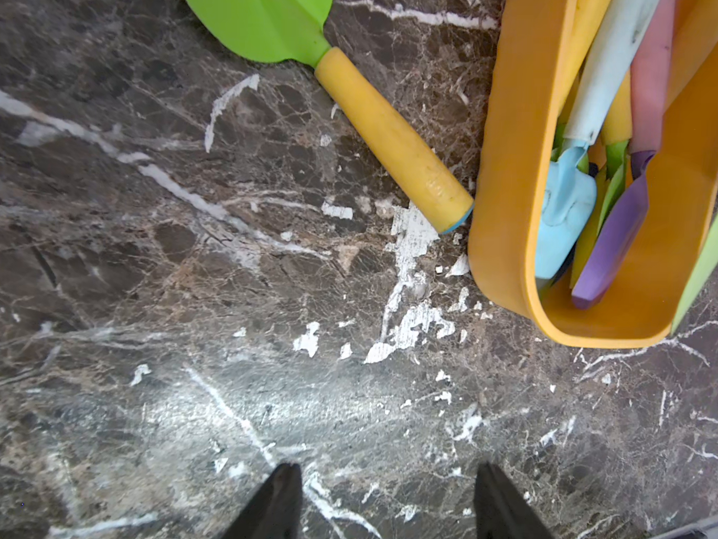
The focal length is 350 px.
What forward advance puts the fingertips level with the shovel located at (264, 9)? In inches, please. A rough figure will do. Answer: 5 in
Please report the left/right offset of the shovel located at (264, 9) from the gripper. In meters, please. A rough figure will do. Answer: left: 0.06 m
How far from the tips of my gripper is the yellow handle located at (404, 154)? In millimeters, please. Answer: 138 mm
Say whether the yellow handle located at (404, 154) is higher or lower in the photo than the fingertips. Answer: higher
